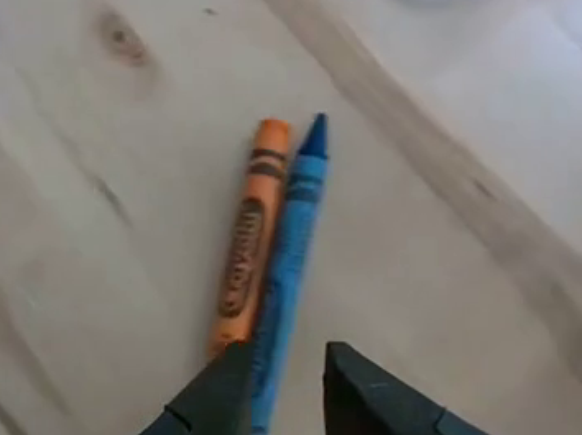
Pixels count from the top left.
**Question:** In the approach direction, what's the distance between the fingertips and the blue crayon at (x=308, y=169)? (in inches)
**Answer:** 1.4

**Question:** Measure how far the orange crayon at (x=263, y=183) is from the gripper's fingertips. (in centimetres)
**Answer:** 4.7

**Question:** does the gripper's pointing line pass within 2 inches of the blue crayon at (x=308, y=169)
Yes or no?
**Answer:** yes

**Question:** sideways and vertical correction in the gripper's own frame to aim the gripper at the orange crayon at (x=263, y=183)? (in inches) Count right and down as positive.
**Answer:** [-0.2, -1.3]

